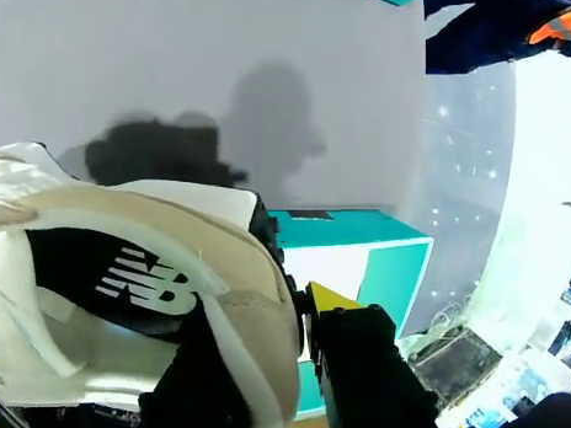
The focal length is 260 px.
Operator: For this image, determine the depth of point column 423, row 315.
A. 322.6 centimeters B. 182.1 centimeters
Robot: B.
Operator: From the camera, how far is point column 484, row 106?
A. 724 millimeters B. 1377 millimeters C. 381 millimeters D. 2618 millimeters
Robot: B.
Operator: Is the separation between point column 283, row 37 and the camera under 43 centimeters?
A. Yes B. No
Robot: A.
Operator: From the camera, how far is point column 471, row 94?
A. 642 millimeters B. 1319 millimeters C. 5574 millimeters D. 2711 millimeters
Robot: B.
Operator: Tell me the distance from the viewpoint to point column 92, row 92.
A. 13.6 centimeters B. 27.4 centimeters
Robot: B.
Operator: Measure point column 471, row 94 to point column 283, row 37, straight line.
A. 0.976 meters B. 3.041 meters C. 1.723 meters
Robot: C.
